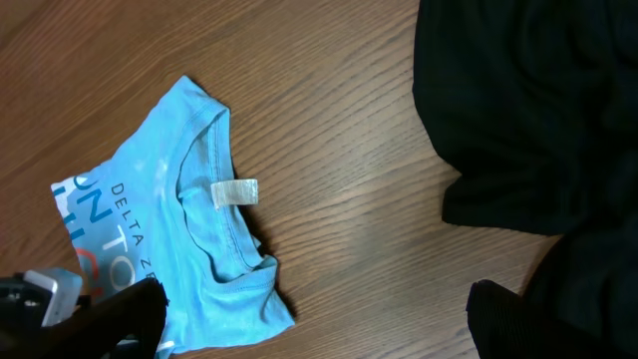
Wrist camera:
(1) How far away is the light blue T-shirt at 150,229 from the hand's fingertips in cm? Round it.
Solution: approx 31 cm
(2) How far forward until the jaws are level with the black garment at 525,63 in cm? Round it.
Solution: Roughly 21 cm.
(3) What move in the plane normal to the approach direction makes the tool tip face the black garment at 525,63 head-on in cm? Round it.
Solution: 17 cm to the right and 5 cm up should do it.
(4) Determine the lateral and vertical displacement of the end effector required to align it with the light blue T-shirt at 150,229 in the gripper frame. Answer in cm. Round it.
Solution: In the tool frame, pointing the fingers straight at the light blue T-shirt at 150,229 calls for a shift of 18 cm to the left and 12 cm down.
